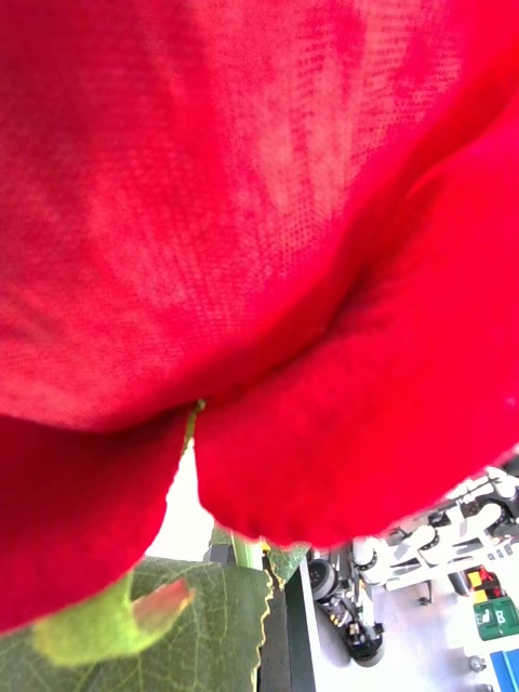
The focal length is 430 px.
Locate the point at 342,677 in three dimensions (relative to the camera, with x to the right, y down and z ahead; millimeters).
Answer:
(413, 1614, 2039)

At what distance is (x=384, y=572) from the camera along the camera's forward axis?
2.26 m

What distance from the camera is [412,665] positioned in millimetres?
2705

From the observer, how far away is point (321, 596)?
2.09 metres

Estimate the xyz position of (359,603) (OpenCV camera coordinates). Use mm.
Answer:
(538, 1358, 2211)

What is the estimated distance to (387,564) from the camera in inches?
87.68

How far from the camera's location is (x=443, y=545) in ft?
6.72

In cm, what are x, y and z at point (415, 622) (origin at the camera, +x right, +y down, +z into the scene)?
(117.1, 204.4, 310.0)

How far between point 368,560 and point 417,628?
1.34m

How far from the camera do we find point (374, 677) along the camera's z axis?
7.411 feet

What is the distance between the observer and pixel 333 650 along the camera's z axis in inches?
82.41

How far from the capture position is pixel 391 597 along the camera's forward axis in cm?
296.1

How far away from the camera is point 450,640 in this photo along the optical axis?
130.89 inches
